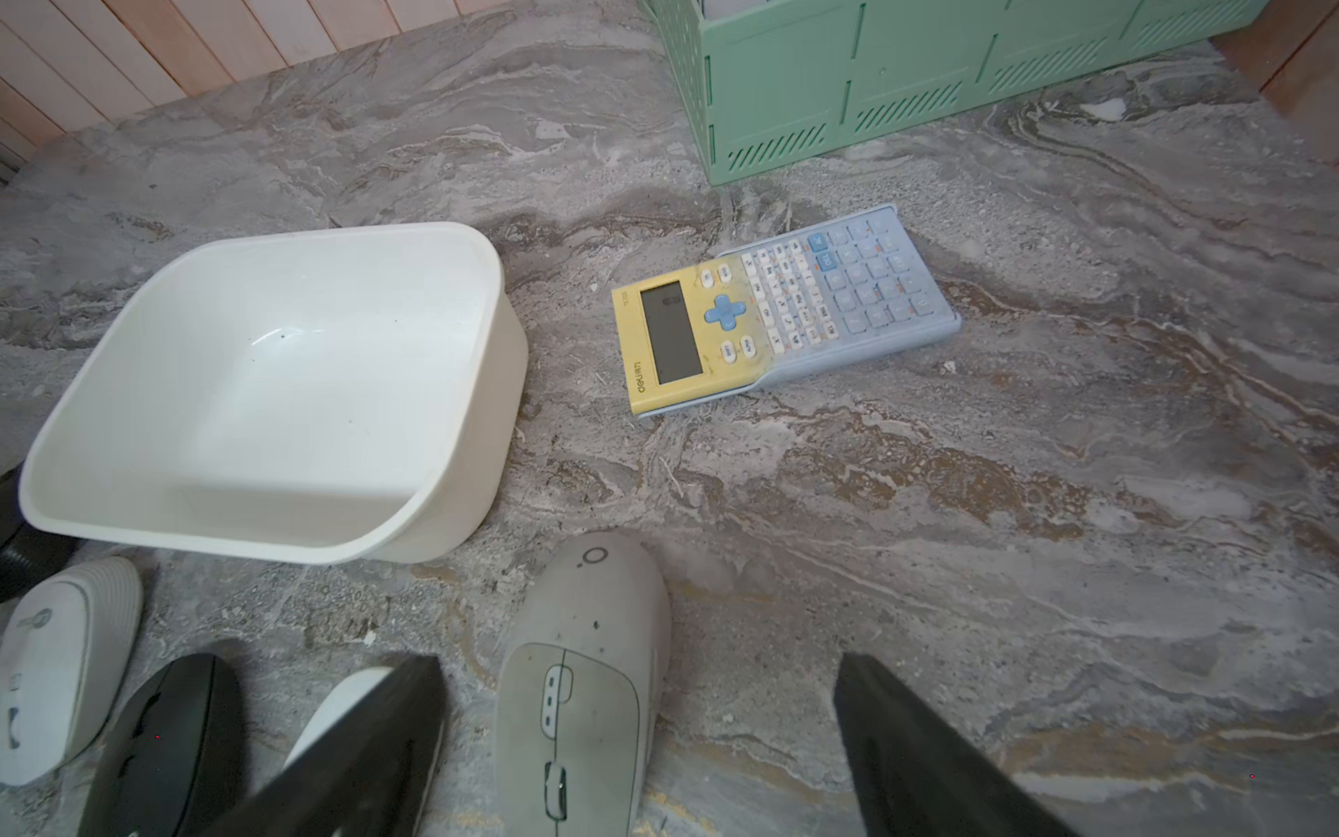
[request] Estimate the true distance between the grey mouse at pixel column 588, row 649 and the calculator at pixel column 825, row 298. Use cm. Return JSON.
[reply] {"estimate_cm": 19.3}
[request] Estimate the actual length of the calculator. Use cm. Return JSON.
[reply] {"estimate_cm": 16.3}
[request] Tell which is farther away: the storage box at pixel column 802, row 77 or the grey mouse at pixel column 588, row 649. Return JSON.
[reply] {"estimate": "storage box"}
